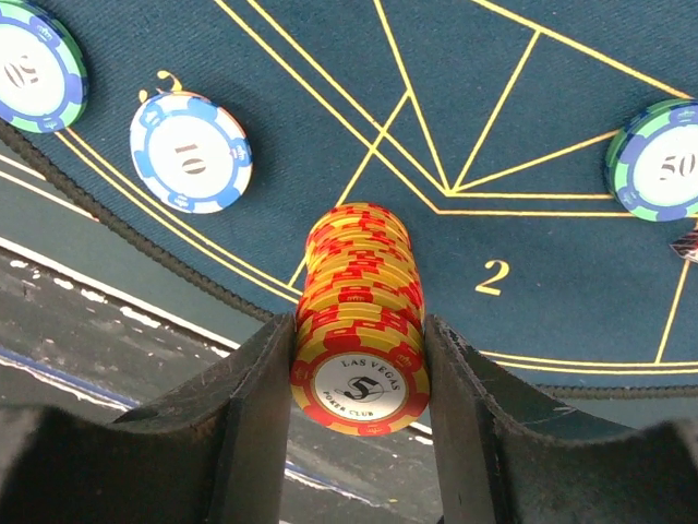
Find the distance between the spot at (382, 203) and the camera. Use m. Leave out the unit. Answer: 0.180
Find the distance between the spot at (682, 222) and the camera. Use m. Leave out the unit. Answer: 0.171
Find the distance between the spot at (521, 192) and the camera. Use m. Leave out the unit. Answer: 0.172
